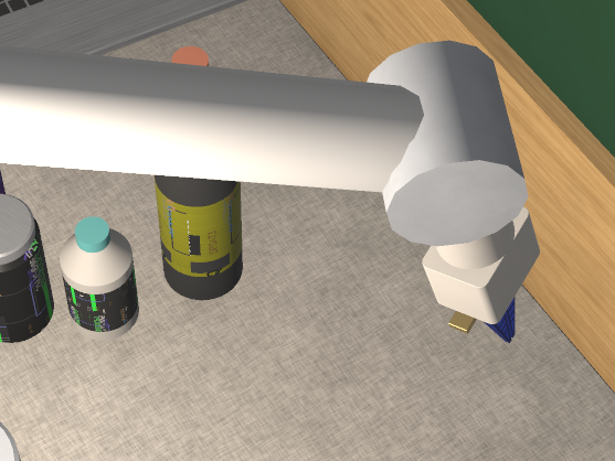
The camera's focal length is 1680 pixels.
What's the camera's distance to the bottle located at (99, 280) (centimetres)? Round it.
148
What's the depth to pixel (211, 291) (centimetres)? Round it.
158
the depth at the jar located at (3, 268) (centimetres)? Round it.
146
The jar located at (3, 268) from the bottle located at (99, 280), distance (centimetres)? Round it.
9
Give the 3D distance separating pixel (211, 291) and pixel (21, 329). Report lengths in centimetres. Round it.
18
